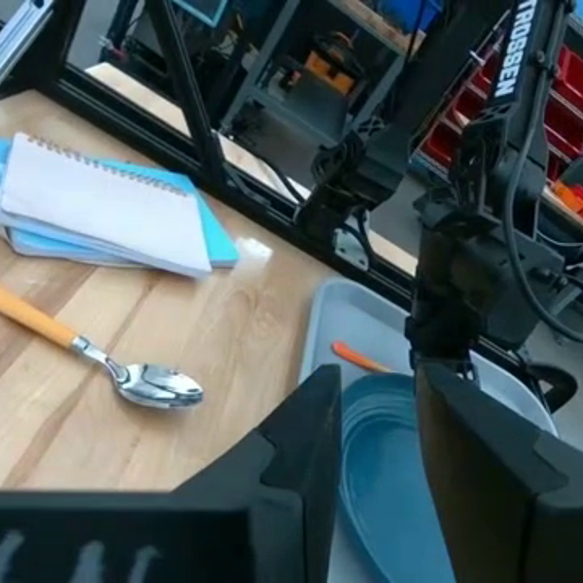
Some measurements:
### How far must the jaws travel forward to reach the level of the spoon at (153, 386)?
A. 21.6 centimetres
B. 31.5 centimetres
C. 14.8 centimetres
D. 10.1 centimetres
A.

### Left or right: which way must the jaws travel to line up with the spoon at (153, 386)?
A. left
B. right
A.

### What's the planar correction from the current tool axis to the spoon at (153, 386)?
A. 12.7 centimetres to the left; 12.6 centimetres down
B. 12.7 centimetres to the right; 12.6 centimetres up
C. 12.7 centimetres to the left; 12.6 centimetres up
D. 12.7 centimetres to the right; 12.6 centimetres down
A.

